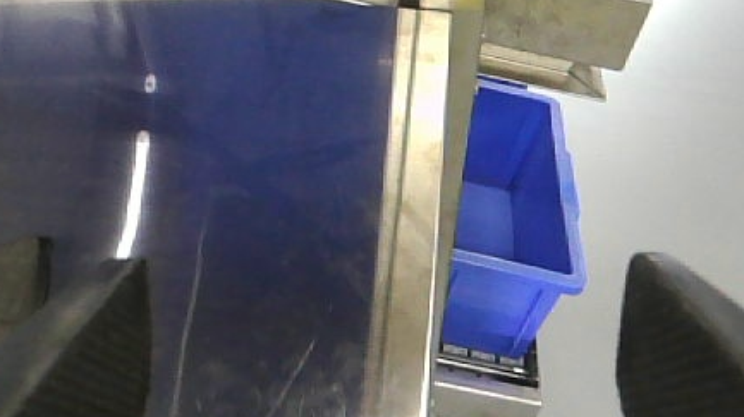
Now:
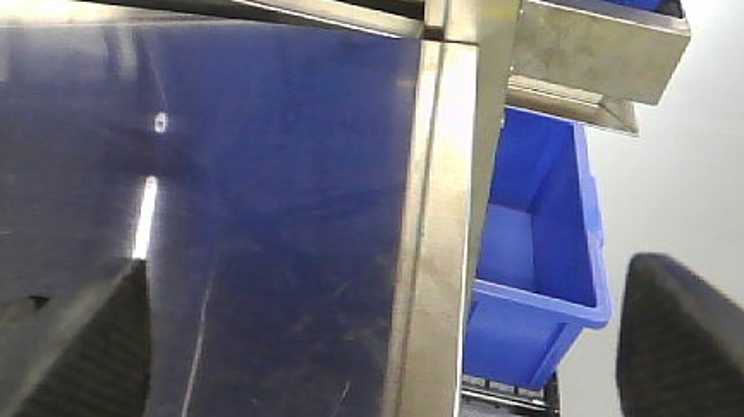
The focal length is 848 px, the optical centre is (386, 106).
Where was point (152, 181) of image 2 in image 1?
[144, 135]
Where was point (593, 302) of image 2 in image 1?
[569, 270]
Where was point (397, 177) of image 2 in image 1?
[375, 130]
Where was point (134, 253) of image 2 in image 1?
[130, 201]
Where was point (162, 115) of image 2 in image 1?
[152, 77]
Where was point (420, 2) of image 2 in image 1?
out of view
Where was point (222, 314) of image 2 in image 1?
[213, 251]
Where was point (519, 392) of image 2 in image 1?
[500, 360]
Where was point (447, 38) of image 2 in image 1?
[422, 6]
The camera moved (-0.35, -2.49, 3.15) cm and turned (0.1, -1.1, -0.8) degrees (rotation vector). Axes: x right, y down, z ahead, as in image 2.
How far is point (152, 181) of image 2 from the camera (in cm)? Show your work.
Match in image 1: (144, 135)
Lens distortion: small
Without the rotation = (144, 135) rotated by (-0.1, 1.1, 0.8) degrees = (161, 133)
Parallax in y = 133 - 181 = -48 px
Pixels from centre = 133 - 106 = 27 px
Depth = (focal length * move down - pixels from centre * move ahead) / parallax = (848 * (-2.49) - 27 * 3.15) / (-48) = (-2111.52 - 85.05) / (-48) = -2196.57 / (-48) = 45.8 cm
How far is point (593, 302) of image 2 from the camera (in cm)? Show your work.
Match in image 1: (569, 270)
Lens distortion: small
Without the rotation = (569, 270) rotated by (-0.1, 1.1, 0.8) degrees = (584, 275)
Parallax in y = 275 - 302 = -27 px
Pixels from centre = 275 - 106 = 169 px
Depth = (focal length * move down - pixels from centre * move ahead) / parallax = (848 * (-2.49) - 169 * 3.15) / (-27) = (-2111.52 - 532.35) / (-27) = -2643.87 / (-27) = 97.9 cm
